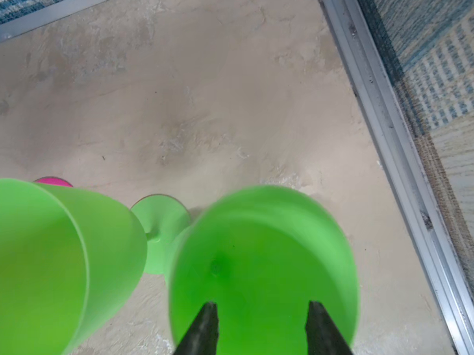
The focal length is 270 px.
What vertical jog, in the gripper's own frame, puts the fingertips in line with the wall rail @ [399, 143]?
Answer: down: 3.1 centimeters
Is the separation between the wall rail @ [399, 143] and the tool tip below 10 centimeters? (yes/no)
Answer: no
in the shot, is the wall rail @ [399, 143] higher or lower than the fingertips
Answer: higher
